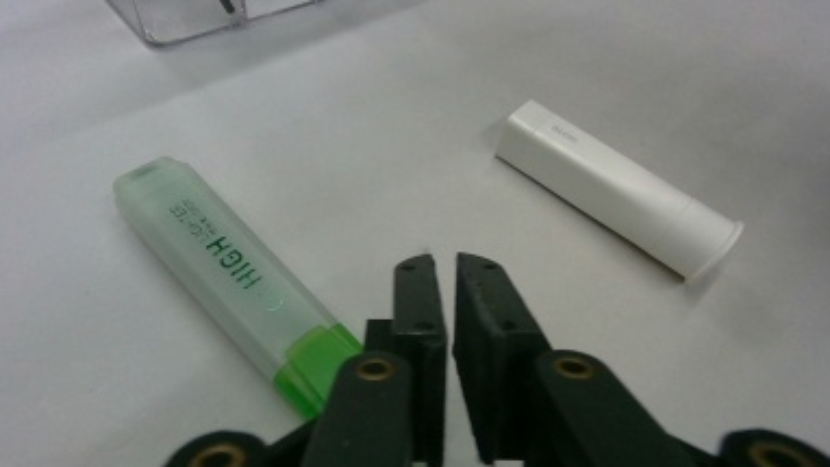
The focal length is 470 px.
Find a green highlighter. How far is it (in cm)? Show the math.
Position in the image: (235, 279)
Endpoints: (204, 309), (268, 248)
Apparent size = √((268 - 204)² + (309 - 248)²) = 88 px
Physical size ≈ 2.5 cm
Depth = focal length × physical size / apparent size = 470 × 2.5 / 88 = 13.4 cm
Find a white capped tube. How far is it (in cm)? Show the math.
Position in the image: (618, 190)
Endpoints: (505, 129), (722, 257)
Apparent size = √((722 - 505)² + (257 - 129)²) = 252 px
Physical size ≈ 8.7 cm
Depth = focal length × physical size / apparent size = 470 × 8.7 / 252 = 16.2 cm
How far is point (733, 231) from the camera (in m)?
0.156
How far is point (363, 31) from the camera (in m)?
0.228
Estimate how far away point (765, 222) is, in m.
0.201
